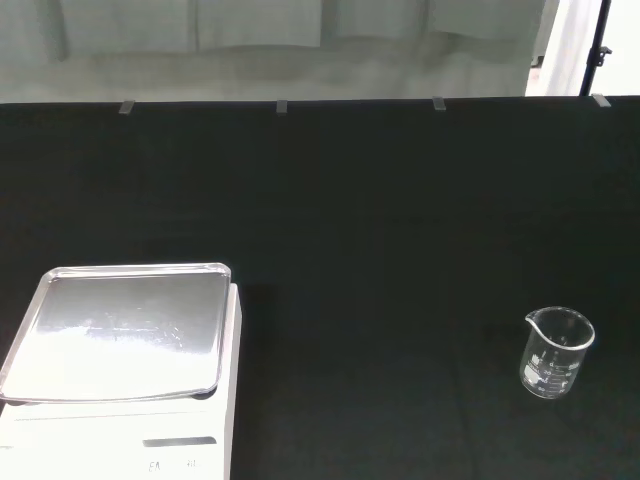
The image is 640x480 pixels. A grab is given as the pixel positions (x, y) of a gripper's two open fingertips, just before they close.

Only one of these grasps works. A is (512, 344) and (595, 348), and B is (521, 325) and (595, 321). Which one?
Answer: A

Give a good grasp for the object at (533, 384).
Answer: [[510, 327], [597, 362]]

